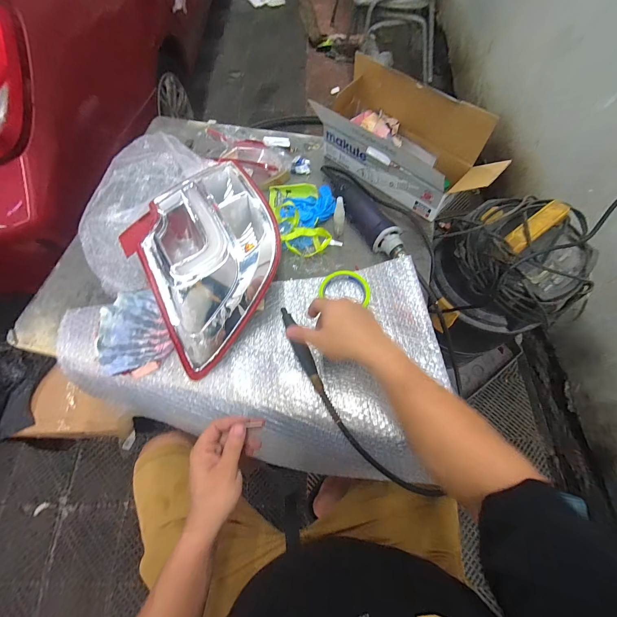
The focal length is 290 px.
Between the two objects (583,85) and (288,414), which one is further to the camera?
(583,85)

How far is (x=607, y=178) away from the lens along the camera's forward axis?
3.093 ft

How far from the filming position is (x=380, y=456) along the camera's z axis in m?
0.473

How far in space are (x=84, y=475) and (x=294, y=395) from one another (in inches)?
39.69

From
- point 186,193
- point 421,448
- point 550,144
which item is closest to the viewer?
point 421,448

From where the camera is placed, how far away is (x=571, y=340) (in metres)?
1.111

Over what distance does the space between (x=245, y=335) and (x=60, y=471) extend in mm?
1038

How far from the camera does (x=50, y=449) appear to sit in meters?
1.021

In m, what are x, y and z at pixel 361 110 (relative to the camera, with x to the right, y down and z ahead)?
(0.124, -0.465, 0.690)

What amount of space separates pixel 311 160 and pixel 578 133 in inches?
41.03

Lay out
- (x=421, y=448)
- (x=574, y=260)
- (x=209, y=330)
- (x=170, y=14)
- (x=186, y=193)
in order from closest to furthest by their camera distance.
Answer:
(x=421, y=448)
(x=209, y=330)
(x=186, y=193)
(x=574, y=260)
(x=170, y=14)

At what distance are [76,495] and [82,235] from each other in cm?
92.3

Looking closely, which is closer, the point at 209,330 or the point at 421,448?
the point at 421,448

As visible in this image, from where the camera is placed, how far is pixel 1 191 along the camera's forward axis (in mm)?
937

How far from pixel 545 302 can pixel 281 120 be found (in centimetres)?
169.2

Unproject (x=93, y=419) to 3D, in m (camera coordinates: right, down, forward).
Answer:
(-0.622, 0.320, 0.851)

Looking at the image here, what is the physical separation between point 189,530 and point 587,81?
1626 millimetres

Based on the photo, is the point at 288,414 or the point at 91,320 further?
the point at 91,320

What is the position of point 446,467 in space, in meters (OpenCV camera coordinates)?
(0.171, 0.197, 0.366)

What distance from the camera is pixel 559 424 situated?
117.4 cm

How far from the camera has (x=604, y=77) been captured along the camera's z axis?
93.5cm

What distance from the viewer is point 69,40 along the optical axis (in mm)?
1198

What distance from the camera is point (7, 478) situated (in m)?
1.034
